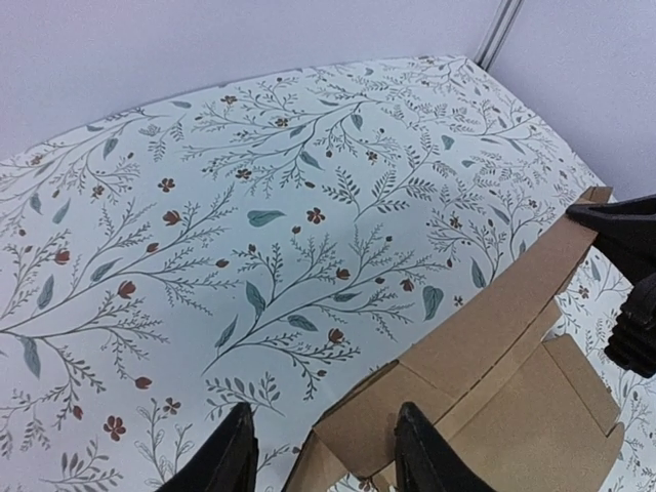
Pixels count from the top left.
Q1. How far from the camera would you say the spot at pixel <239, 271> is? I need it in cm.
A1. 26.8 cm.

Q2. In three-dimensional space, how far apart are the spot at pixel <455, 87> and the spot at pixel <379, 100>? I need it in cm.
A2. 17.0 cm.

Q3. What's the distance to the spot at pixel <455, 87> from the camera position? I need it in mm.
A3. 505 mm.

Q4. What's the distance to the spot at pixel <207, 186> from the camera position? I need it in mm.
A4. 308 mm.

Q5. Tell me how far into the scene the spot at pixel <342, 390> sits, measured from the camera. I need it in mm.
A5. 231 mm.

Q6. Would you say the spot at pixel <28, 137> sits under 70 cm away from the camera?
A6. Yes.

